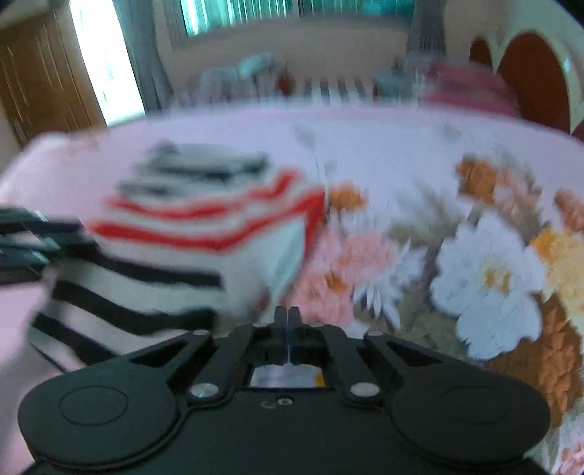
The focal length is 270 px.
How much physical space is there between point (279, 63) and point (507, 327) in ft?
5.04

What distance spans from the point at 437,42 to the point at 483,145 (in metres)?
1.52

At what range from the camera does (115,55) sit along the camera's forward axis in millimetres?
2372

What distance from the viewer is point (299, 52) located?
4.514 ft

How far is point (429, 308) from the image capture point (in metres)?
0.18

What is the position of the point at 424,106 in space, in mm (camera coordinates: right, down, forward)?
(252, -261, 401)

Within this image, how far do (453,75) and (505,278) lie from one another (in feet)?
2.90

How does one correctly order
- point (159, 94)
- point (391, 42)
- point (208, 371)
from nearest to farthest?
point (208, 371) → point (391, 42) → point (159, 94)

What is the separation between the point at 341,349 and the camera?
7.8 centimetres

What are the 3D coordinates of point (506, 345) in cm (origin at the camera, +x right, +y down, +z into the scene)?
(16.3, 7.1, 14.2)

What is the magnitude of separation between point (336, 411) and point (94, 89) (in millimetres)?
3011

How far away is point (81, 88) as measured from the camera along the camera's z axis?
160.7 centimetres

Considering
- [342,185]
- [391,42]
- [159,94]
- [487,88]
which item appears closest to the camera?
[342,185]

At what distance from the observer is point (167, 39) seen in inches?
52.20

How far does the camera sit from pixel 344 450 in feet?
0.13

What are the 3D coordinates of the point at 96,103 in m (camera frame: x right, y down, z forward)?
(-1.823, -1.390, 1.831)

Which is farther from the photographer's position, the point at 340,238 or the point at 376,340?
the point at 340,238

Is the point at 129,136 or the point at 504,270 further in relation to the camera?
the point at 129,136

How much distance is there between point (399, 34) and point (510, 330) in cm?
182.6

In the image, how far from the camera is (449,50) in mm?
1137

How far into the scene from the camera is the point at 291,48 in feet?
4.48

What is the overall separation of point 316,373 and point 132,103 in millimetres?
3712

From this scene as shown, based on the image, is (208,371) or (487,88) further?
(487,88)
